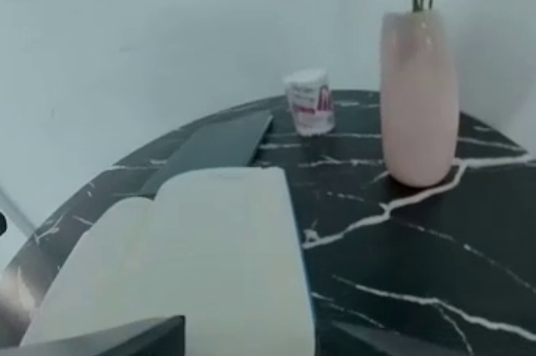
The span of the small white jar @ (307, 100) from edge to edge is 1.9 inches.
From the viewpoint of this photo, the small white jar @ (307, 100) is 10.3 inches away.
